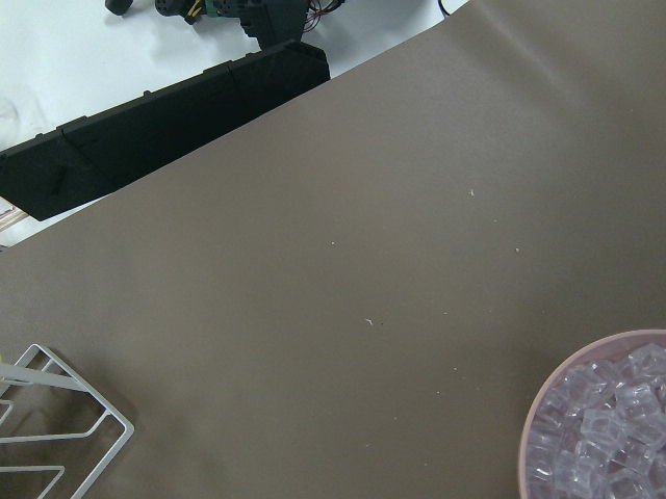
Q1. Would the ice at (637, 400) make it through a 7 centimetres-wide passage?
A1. yes

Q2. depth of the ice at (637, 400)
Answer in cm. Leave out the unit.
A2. 35

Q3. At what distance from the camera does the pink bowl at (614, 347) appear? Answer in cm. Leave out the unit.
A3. 34

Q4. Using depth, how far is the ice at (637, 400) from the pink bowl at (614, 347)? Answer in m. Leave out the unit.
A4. 0.05

